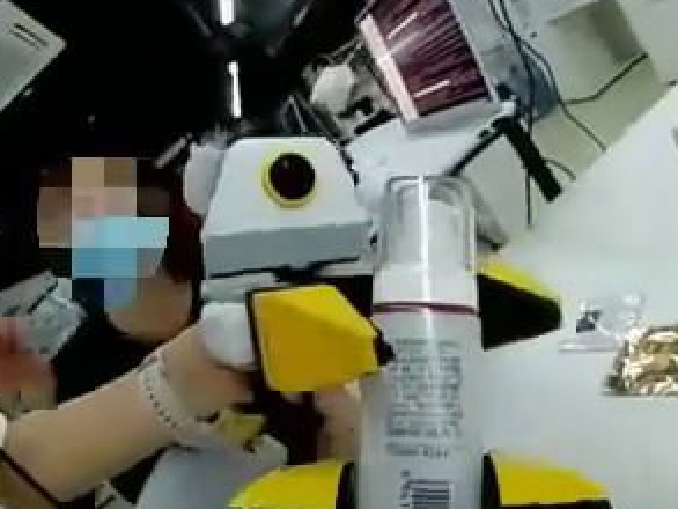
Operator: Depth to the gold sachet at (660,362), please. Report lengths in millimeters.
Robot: 261 millimetres
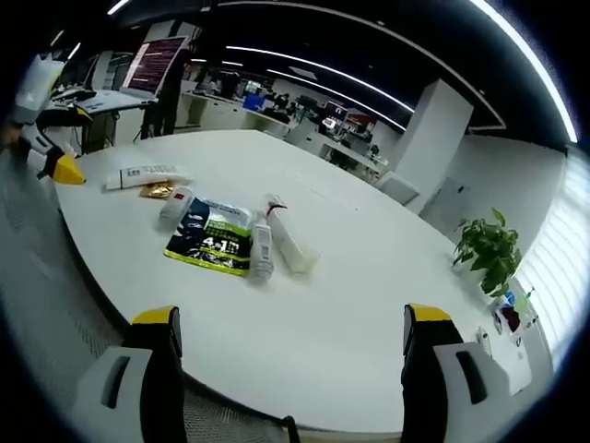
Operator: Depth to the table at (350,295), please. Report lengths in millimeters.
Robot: 287 millimetres
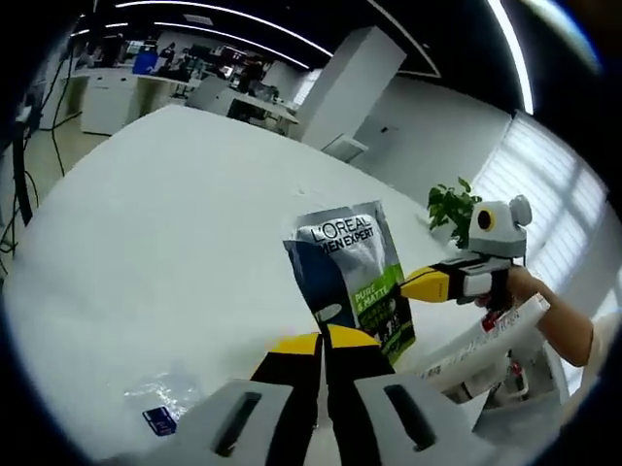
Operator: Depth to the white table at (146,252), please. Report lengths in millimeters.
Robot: 157 millimetres
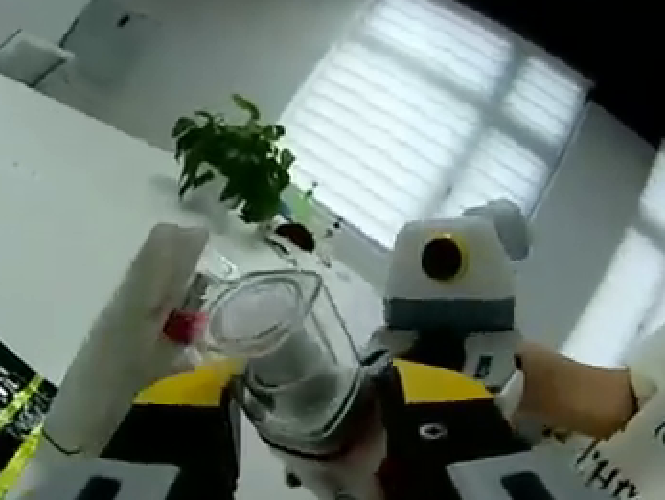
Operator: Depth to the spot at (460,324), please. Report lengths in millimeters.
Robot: 217 millimetres
